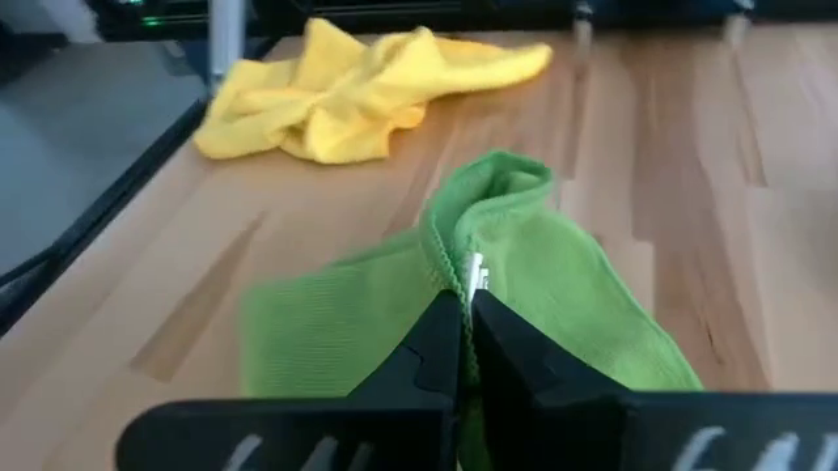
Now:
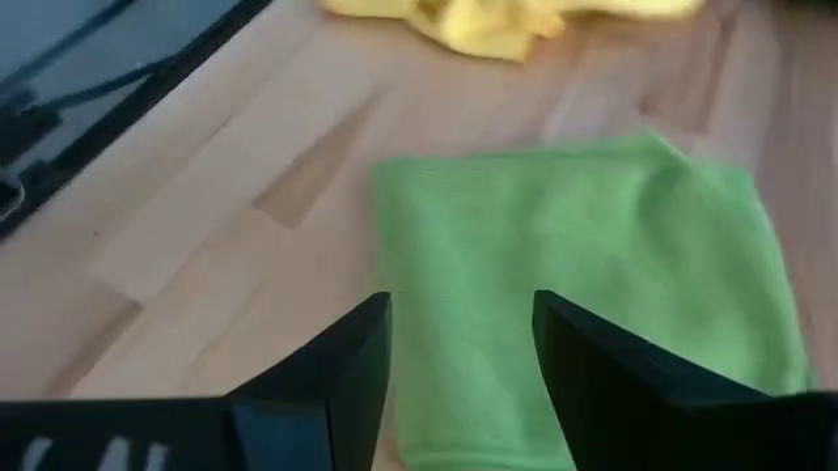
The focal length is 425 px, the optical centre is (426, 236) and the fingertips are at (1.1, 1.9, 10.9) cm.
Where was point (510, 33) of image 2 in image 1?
[371, 134]
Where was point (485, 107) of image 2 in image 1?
[356, 207]
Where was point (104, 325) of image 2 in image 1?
out of view
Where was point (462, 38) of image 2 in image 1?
[328, 151]
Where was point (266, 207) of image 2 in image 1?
[144, 365]
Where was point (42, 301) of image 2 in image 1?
out of view
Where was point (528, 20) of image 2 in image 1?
[386, 118]
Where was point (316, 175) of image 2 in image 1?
[195, 317]
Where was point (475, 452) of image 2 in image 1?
out of view
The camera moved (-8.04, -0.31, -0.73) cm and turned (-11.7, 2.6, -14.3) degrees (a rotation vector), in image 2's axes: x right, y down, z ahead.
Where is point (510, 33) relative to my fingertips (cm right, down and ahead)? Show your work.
Same point in image 1: (371, 134)
Lens distortion: small
Without the rotation = (371, 134) rotated by (11.7, -2.6, 14.3) degrees = (387, 22)
Shift in x = 387 − 510 = -123 px
Pixels from centre = 387 − 426 = -39 px
Depth = (focal length × move right − pixels from centre × move ahead) ÷ shift = (425 × (-8.04) − (-39) × (-0.73)) ÷ (-123) = (-3417 − 28.47) ÷ (-123) = -3445.47 ÷ (-123) = 28.0 cm
Right of the camera = (x − centre x) × depth ÷ focal length = (510 − 426) × 28.0 ÷ 425 = 5.5 cm
Down from the camera = (y − centre y) × depth ÷ focal length = (33 − 236) × 28.0 ÷ 425 = -13.4 cm
From the fingertips = (right, down, depth) − fingertips = (5.5, -13.4, 28.0) − (1.1, 1.9, 10.9) = (4.4, -15.3, 17.1) cm
Between the fingers? no
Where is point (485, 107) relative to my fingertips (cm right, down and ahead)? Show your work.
Same point in image 1: (356, 207)
Lens distortion: small
Without the rotation = (356, 207) rotated by (11.7, -2.6, 14.3) degrees = (354, 98)
Shift in x = 354 − 485 = -131 px
Pixels from centre = 354 − 426 = -72 px
Depth = (focal length × move right − pixels from centre × move ahead) ÷ shift = (425 × (-8.04) − (-72) × (-0.73)) ÷ (-131) = (-3417 − 52.56) ÷ (-131) = -3469.56 ÷ (-131) = 26.5 cm
Right of the camera = (x − centre x) × depth ÷ focal length = (485 − 426) × 26.5 ÷ 425 = 3.7 cm
Down from the camera = (y − centre y) × depth ÷ focal length = (107 − 236) × 26.5 ÷ 425 = -8.0 cm
From the fingertips = (right, down, depth) − fingertips = (3.7, -8.0, 26.5) − (1.1, 1.9, 10.9) = (2.6, -9.9, 15.6) cm
Between the fingers? no
